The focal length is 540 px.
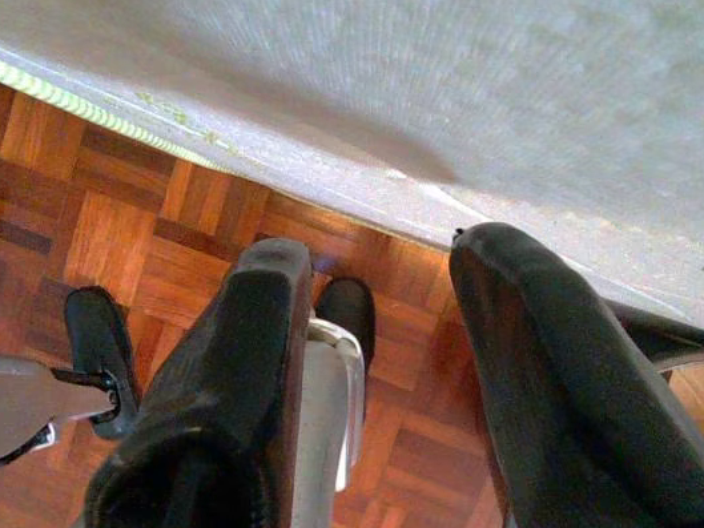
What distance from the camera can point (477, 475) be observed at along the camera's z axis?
0.71 metres

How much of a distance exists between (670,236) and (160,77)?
0.372 feet

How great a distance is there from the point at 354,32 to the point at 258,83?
0.03 m

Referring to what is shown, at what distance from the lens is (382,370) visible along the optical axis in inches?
27.13

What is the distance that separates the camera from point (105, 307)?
0.69m

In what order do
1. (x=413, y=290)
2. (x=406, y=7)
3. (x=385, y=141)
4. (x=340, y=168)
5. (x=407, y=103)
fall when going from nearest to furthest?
(x=406, y=7)
(x=407, y=103)
(x=385, y=141)
(x=340, y=168)
(x=413, y=290)

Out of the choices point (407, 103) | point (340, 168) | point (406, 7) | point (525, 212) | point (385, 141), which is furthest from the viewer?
point (340, 168)

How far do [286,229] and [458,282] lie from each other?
0.59m

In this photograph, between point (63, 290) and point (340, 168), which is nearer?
point (340, 168)

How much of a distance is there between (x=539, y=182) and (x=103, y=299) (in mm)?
707

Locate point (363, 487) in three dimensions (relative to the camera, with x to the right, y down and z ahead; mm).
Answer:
(16, 303, 714)

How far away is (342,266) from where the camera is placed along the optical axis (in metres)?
0.68

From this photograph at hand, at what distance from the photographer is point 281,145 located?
161mm

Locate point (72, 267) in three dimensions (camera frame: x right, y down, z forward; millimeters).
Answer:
(-378, 6, 714)

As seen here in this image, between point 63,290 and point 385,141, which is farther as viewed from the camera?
point 63,290

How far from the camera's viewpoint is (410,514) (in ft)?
2.34

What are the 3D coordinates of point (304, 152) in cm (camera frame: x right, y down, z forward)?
(-1.4, -3.2, 15.7)

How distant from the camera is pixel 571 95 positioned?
67 millimetres

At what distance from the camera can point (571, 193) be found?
0.09 metres

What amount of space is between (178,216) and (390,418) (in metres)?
0.38

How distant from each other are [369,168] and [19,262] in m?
0.73

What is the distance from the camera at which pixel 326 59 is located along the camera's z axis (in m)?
0.08

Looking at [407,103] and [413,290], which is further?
[413,290]
